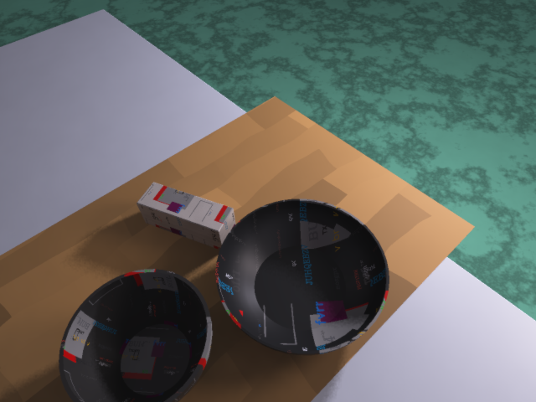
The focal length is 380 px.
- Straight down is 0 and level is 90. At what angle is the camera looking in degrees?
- 38°
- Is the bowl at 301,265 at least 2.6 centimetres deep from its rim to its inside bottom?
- yes
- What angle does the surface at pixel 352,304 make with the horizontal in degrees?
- 37°
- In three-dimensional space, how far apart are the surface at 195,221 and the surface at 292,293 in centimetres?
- 11.5 centimetres
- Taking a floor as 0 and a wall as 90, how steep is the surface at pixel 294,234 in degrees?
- 39°
